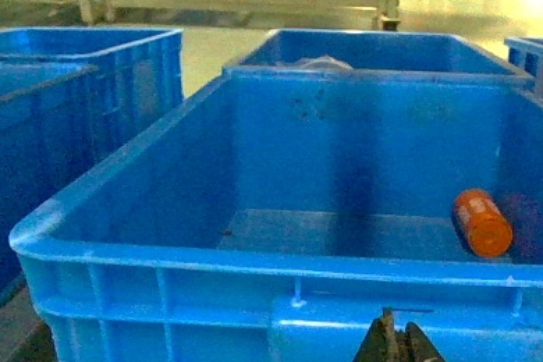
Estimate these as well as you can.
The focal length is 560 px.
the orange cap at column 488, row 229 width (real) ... 38 millimetres
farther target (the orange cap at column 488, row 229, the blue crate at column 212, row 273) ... the orange cap
